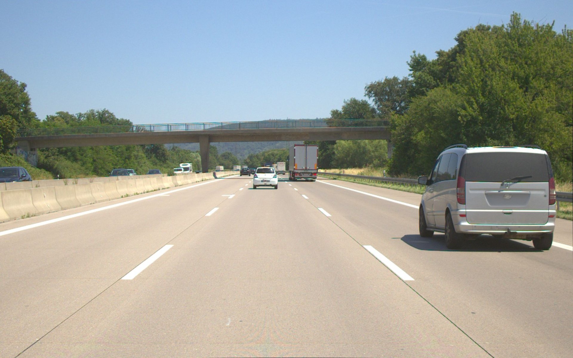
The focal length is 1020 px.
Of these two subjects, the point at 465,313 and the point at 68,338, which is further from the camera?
the point at 465,313

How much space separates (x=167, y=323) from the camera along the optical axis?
32.5 feet

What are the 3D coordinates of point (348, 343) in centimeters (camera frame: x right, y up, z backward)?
(55, -143, -875)

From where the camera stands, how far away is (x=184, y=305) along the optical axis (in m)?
11.1

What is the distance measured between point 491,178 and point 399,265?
2494 mm

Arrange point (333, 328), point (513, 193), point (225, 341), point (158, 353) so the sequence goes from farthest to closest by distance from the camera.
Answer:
point (513, 193), point (333, 328), point (225, 341), point (158, 353)

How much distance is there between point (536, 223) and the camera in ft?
55.4

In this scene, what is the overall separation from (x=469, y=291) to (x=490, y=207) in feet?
14.9

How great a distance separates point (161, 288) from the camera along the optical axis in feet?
41.5

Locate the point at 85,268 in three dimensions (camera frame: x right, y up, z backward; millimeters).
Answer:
(-2925, -1357, -15034)

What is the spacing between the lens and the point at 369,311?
35.6 feet

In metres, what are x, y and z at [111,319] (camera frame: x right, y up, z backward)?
(-1.70, -1.41, -10.05)

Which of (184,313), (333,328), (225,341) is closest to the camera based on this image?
(225,341)

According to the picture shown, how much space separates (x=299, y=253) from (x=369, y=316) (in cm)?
744

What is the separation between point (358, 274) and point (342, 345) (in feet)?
18.6

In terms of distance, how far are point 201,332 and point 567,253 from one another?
32.5 feet

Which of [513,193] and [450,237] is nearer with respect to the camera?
[513,193]

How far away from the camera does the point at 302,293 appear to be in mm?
12225

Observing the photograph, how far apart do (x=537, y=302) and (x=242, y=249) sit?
7848 millimetres

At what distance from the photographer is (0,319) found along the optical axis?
32.7ft

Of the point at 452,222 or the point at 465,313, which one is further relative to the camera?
the point at 452,222

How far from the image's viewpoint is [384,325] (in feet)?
32.2

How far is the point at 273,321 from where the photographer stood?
997cm
